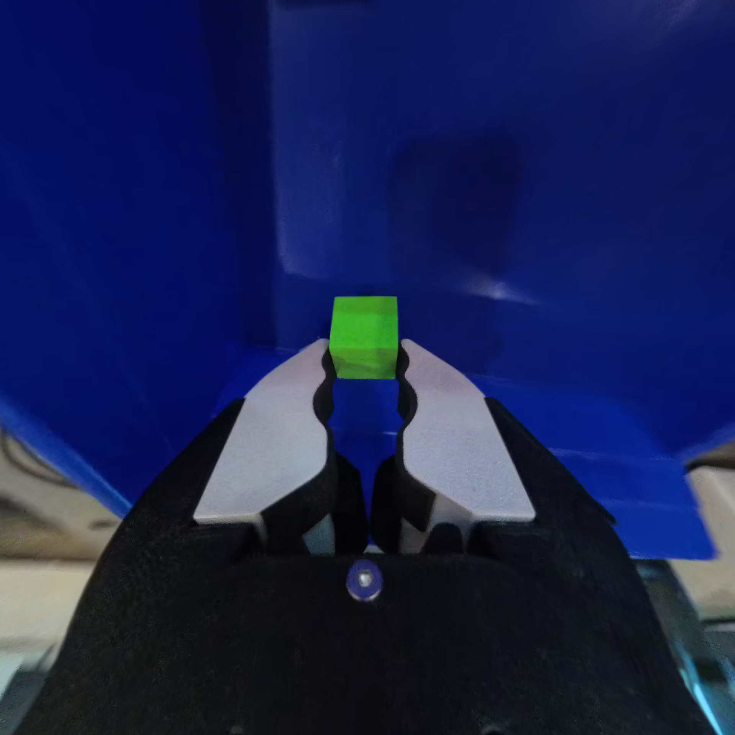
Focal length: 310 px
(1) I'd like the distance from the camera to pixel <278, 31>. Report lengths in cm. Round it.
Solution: 9 cm
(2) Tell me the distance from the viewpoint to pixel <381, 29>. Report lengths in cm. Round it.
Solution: 9 cm
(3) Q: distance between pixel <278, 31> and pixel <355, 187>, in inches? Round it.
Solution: 2 in
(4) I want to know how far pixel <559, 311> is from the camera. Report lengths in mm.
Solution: 166 mm
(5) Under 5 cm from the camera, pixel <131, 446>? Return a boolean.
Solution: false
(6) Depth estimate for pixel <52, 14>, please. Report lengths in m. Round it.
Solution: 0.05 m
